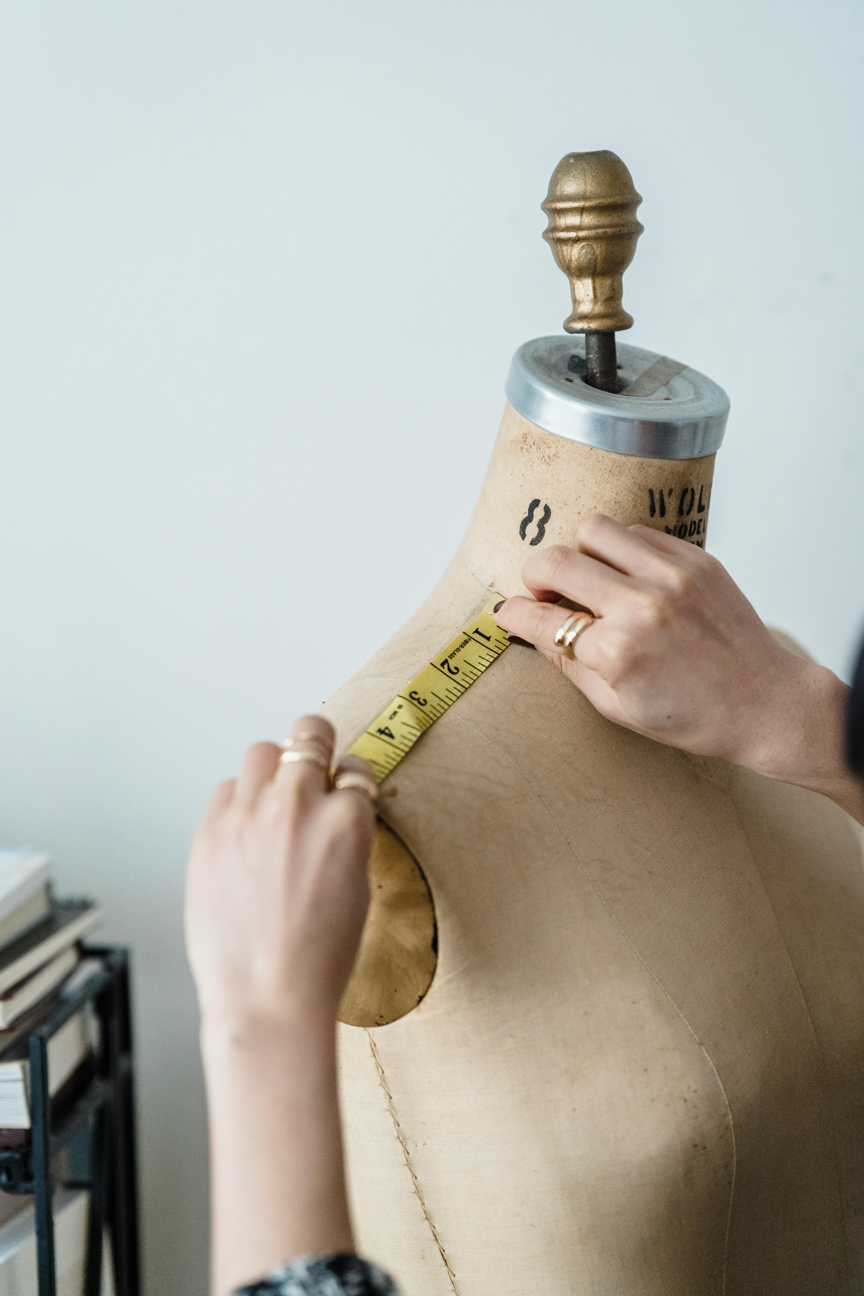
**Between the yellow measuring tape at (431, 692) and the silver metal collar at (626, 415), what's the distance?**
0.181 metres.

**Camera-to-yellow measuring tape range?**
0.800 metres.

